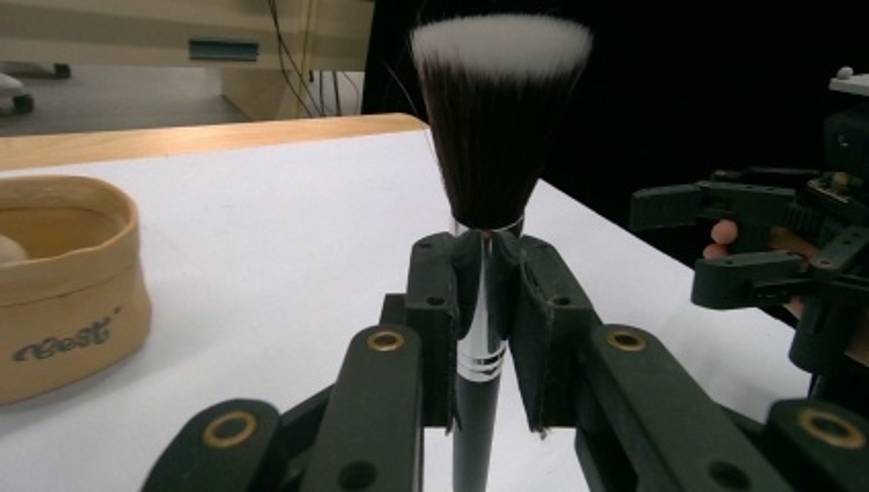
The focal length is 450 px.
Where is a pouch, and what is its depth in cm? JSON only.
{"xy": [64, 277], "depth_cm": 17.9}
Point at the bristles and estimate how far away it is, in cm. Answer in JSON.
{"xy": [499, 113], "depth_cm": 7.0}
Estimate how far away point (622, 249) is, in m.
0.489
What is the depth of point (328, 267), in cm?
33.3
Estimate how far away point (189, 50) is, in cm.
132.4
